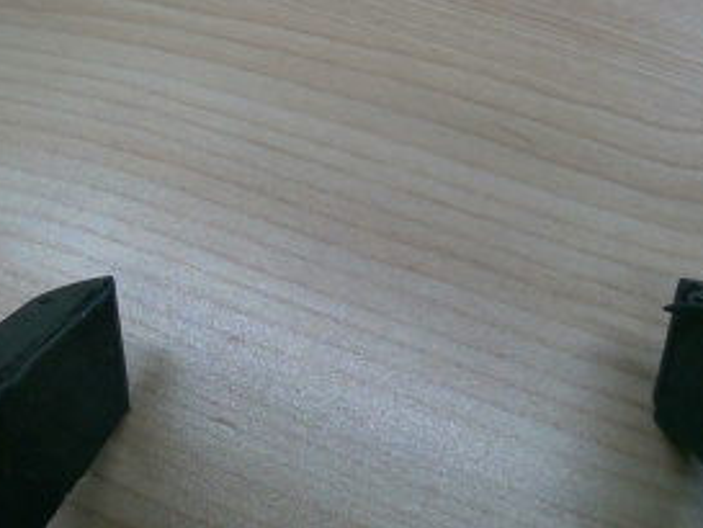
- measured depth of the table at 374,148 (centimeters): 12
- distance from the table at 374,148 to point 70,47 (centimeters): 8
- distance camera to point 547,506 (centimeters): 9
- farther of point 410,452 and point 328,9: point 328,9
- point 153,3 range from camera (centimeters): 14
